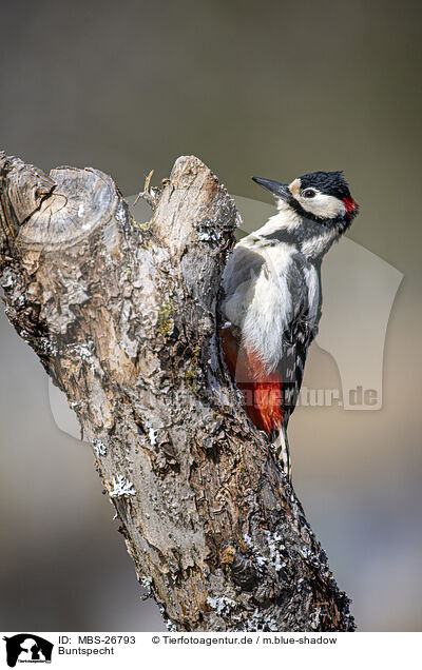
Measured side to side, is the great spotted woodpecker at x=282, y=296 larger than 3 cm? -> Yep
What's the depth of the great spotted woodpecker at x=282, y=296 in this frame in centimetres? -> 41.6
